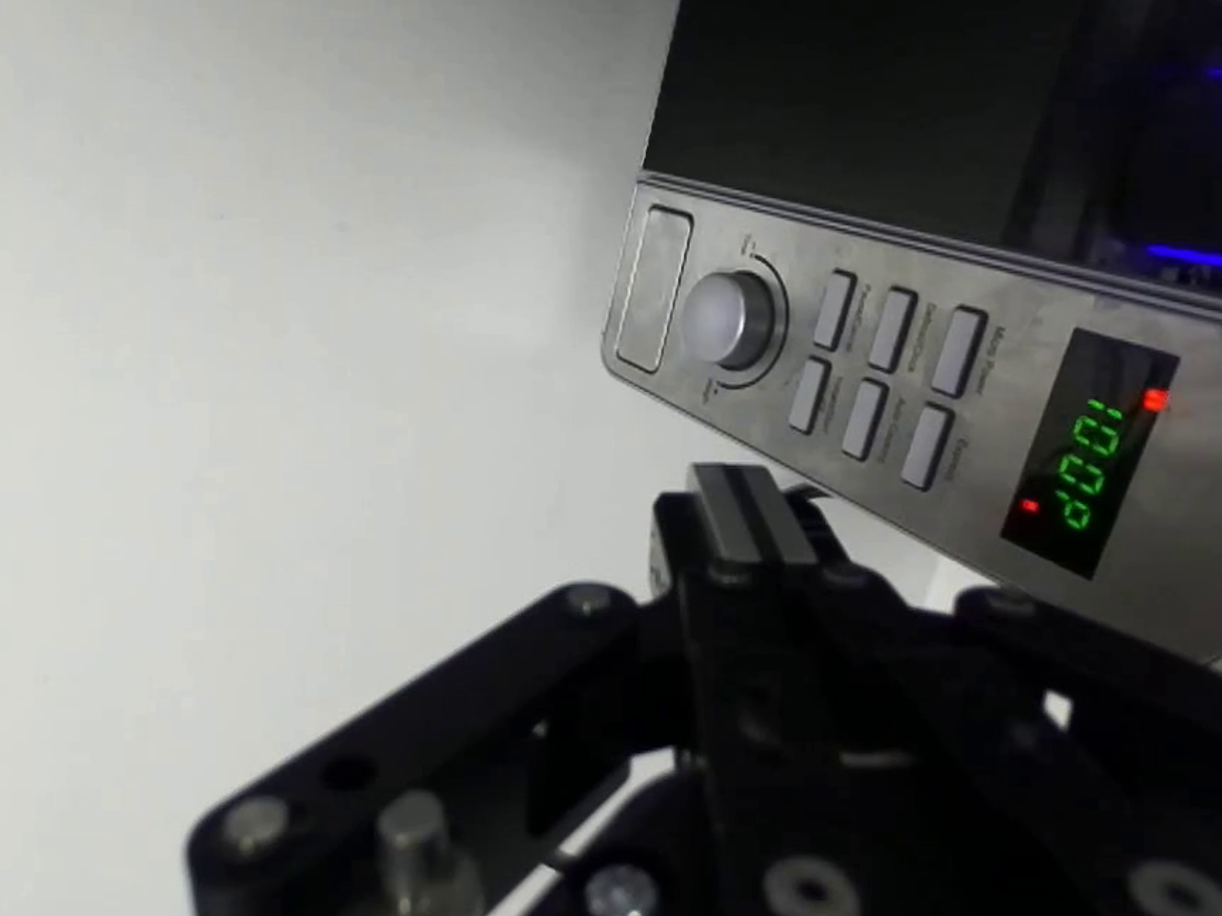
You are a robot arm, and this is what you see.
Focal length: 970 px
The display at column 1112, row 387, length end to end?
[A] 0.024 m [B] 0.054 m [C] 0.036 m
B
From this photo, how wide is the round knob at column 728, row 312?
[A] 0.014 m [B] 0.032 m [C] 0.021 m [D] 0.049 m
B
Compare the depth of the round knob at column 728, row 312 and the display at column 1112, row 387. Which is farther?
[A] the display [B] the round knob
B
